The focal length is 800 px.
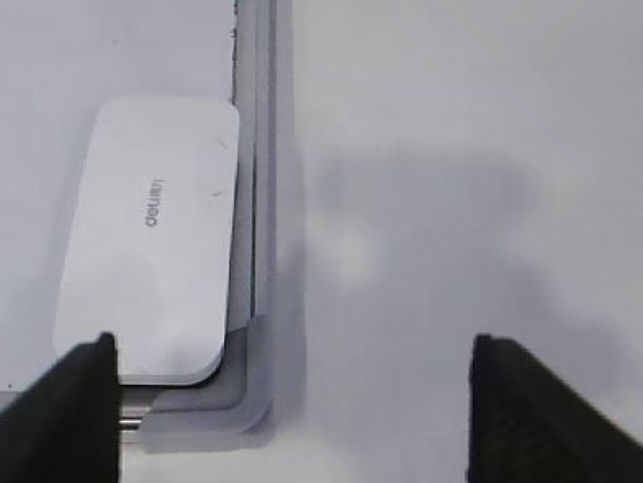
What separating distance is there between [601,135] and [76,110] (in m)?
0.26

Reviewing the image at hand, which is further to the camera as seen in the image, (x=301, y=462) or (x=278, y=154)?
(x=278, y=154)

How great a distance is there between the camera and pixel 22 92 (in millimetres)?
386

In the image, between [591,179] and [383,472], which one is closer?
[383,472]

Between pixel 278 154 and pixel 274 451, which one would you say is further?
pixel 278 154

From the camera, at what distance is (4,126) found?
14.73 inches

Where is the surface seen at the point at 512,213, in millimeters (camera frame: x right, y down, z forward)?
(90, -13, 379)

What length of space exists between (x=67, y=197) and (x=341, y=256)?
125 millimetres

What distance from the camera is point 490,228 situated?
37.3 cm

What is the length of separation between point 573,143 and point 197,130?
7.43 inches

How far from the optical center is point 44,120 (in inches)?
14.88

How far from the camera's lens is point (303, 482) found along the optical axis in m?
0.31

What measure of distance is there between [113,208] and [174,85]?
101 mm

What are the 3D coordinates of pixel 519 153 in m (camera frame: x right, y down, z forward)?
(0.097, -0.044, 0.398)

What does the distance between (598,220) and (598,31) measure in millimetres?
128

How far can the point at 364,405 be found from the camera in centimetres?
32.6

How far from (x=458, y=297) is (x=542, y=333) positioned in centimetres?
3.8

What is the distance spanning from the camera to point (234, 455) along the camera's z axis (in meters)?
0.31

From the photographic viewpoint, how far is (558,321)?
0.35m

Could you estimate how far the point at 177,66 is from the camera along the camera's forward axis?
400 mm

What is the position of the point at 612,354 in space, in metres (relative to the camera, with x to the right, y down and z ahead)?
(0.122, 0.047, 0.344)
